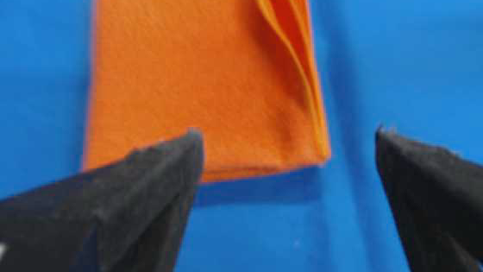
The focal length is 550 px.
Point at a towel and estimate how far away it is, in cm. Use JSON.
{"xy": [202, 45], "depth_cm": 36.3}
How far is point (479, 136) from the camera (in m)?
0.35
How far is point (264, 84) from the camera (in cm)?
34.6
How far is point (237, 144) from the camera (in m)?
0.33
